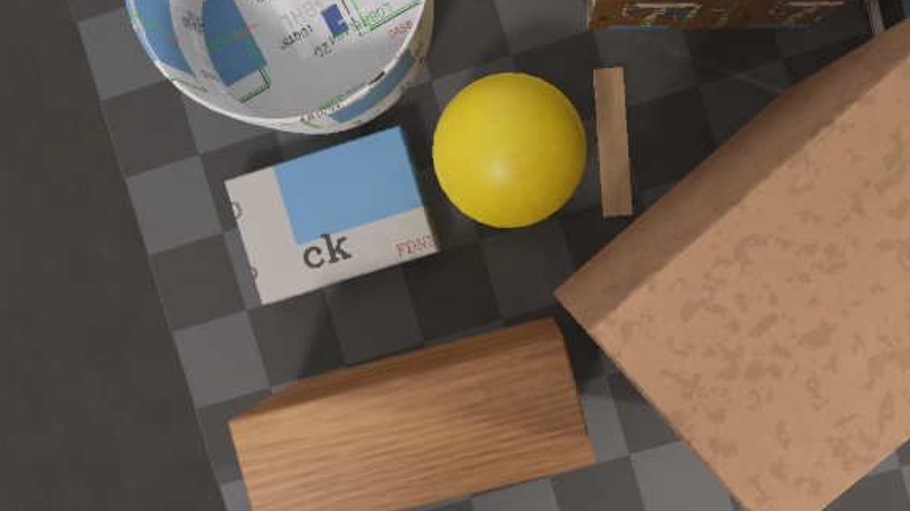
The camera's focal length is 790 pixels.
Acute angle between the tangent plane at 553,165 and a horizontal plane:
38 degrees
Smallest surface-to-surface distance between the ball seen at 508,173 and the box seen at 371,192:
13 millimetres
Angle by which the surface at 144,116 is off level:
0 degrees
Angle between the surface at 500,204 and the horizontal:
49 degrees
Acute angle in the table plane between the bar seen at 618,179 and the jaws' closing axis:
85 degrees
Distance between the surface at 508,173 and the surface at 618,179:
80 millimetres
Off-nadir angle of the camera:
4 degrees
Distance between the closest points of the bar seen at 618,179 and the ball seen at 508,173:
19 millimetres
